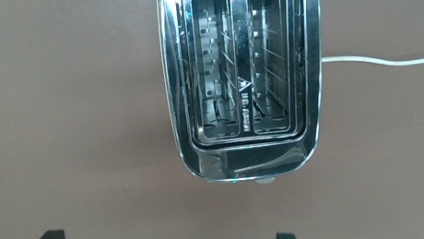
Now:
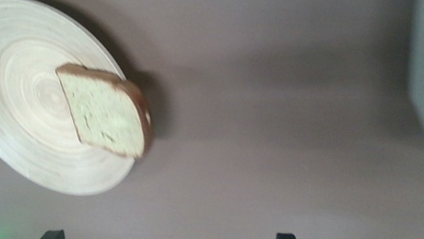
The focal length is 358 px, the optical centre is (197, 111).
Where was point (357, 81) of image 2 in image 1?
[149, 111]
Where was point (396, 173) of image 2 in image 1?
[189, 177]
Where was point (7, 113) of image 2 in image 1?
out of view
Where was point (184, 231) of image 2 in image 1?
out of view
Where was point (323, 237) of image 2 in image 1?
out of view
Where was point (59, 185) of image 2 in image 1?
out of view
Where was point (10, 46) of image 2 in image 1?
out of view
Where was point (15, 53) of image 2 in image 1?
out of view
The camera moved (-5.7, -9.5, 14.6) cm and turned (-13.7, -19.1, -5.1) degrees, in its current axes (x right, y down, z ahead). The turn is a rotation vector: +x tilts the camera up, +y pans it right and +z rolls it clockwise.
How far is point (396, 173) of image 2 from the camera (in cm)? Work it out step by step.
In image 1: (189, 177)
Lens distortion: small
With the camera's turn undone = (189, 177) rotated by (13.7, 19.1, 5.1) degrees = (309, 96)
Disparity in x = 309 - 396 = -87 px
Pixels from centre = 309 - 197 = 112 px
Depth = (focal length · move right - pixels from centre · move ahead) / disparity = (358 · (-5.7) - 112 · 14.6) / (-87) = (-2040.6 - 1635.2) / (-87) = -3675.8 / (-87) = 42.3 cm
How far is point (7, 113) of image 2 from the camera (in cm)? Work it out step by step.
In image 1: out of view, so can't triangulate
Depth ≈ 55.8 cm
